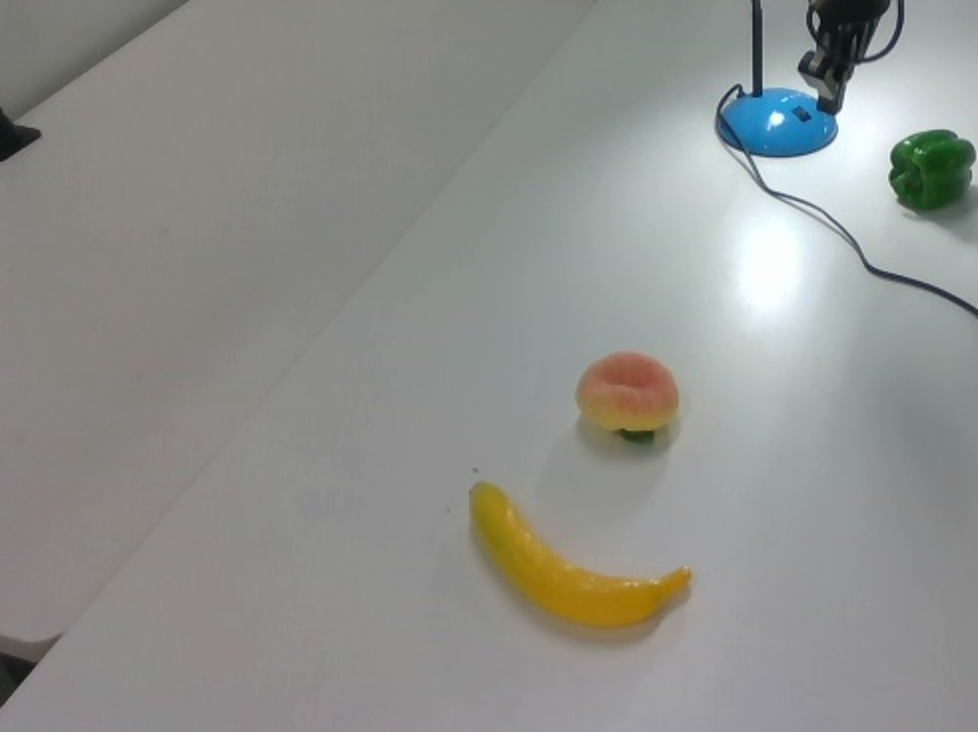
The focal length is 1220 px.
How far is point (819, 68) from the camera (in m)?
1.084
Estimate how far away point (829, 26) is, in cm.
107.6
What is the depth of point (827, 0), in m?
1.060
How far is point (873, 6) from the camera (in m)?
1.057
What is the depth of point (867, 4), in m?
1.054
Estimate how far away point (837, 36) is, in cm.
107.9
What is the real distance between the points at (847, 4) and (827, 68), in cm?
6.1
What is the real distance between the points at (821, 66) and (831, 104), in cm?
8.7
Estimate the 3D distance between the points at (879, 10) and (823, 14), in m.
0.048
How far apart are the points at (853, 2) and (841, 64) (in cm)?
8.4
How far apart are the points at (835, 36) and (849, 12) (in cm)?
2.7
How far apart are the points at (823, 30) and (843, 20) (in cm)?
2.4
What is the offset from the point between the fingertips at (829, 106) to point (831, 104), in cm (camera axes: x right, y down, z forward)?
-0.2, 0.1, -2.2
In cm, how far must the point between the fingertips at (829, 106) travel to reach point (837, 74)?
5.7
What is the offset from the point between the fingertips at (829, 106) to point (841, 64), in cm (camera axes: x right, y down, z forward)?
0.1, -3.0, -6.4
